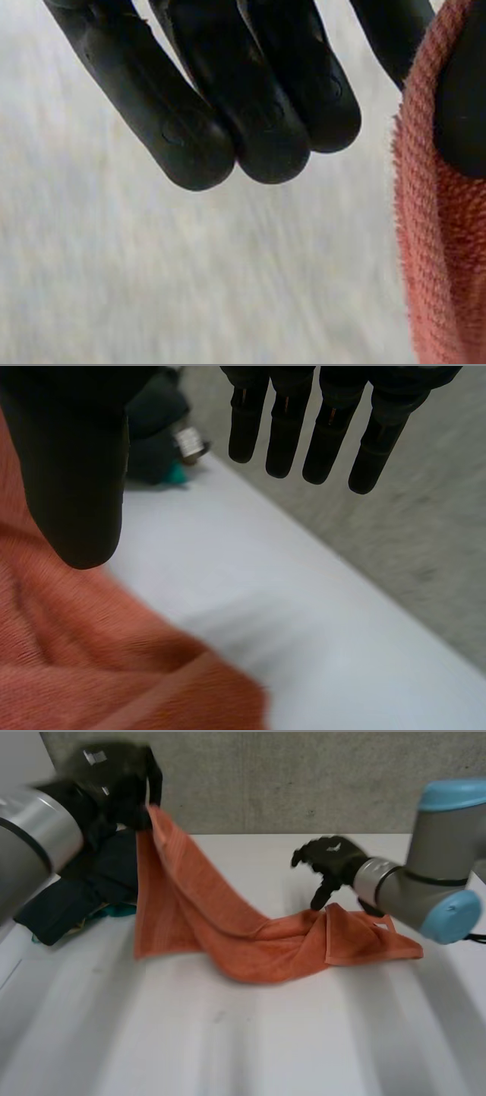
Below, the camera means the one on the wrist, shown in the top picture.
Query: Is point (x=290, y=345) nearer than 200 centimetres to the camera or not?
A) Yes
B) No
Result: A
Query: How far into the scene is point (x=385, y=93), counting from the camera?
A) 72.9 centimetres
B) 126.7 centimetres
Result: A
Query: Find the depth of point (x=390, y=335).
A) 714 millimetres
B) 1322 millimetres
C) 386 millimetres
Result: A
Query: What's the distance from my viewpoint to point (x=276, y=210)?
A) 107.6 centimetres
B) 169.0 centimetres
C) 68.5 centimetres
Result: C
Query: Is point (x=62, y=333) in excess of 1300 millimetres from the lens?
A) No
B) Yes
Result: A
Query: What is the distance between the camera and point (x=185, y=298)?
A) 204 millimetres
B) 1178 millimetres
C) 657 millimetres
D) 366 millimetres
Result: C
